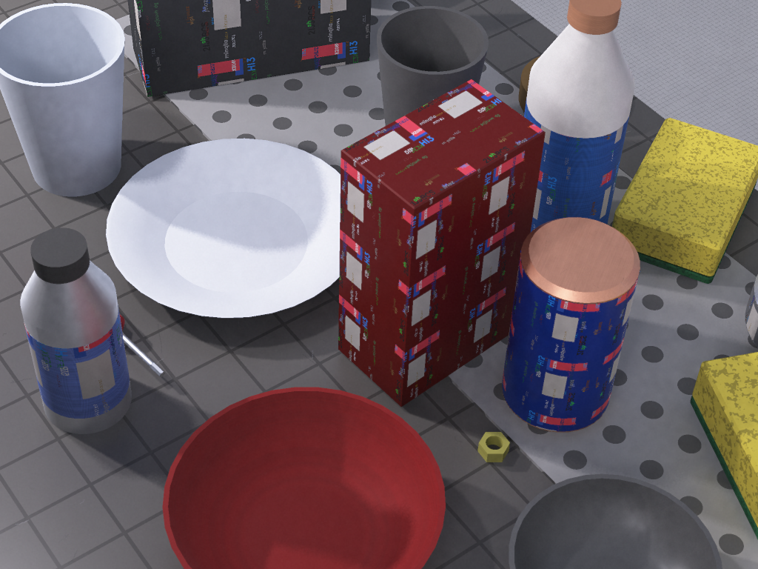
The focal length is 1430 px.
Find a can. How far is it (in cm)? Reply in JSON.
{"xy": [568, 322], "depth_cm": 78.0}
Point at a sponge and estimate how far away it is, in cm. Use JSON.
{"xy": [688, 198], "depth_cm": 94.8}
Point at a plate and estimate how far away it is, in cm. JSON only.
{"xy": [229, 228], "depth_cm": 96.0}
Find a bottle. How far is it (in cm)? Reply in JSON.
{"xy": [580, 114], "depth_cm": 85.3}
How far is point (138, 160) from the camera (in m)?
1.014
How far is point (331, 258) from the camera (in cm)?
93.0
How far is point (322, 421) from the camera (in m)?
0.828
